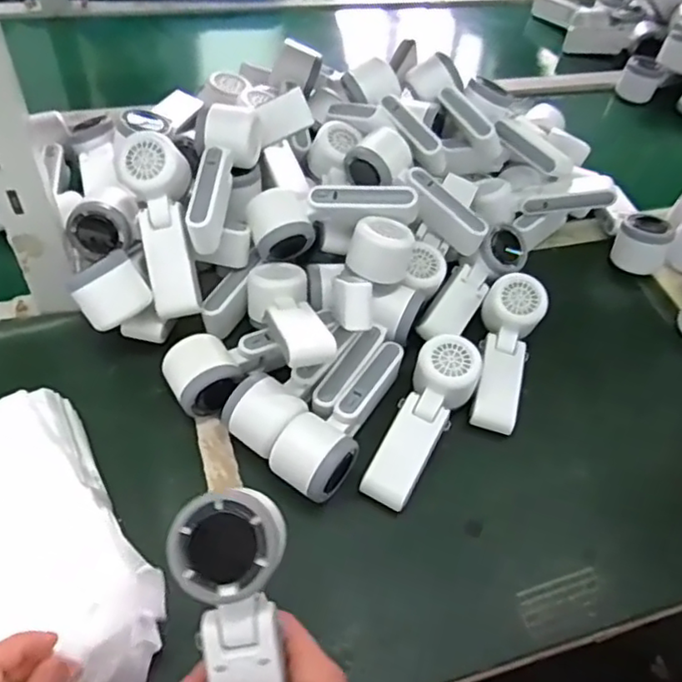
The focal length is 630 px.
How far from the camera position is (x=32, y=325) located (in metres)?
0.592

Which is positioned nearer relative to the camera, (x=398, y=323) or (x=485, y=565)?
(x=485, y=565)

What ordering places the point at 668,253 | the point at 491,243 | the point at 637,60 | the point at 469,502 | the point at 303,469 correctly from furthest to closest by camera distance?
the point at 637,60, the point at 668,253, the point at 491,243, the point at 469,502, the point at 303,469

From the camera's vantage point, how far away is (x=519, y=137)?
2.386 feet

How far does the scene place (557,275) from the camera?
2.506ft

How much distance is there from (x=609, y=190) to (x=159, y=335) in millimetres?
503

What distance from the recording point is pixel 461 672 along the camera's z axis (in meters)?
0.456

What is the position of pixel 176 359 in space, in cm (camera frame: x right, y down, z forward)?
(-14.2, 1.6, 54.2)

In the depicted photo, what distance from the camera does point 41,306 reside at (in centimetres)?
60.5

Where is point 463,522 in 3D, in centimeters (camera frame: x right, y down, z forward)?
(10.4, 15.4, 53.3)

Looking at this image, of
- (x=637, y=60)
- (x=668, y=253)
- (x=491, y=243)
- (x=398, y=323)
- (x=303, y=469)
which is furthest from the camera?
(x=637, y=60)

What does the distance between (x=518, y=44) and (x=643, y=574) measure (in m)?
1.075

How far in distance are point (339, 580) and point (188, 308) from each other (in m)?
0.271

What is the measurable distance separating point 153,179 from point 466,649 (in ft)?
1.529

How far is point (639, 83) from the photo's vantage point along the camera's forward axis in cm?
100.9

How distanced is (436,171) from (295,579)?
446 mm

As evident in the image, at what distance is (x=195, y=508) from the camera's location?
33.9 centimetres

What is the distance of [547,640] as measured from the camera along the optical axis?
46.8 centimetres

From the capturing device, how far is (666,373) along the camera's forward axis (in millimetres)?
653

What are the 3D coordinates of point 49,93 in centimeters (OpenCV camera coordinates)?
(-50.8, -43.1, 110.4)

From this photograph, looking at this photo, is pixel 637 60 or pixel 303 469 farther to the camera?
pixel 637 60

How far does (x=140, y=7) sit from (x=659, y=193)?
95.0 cm
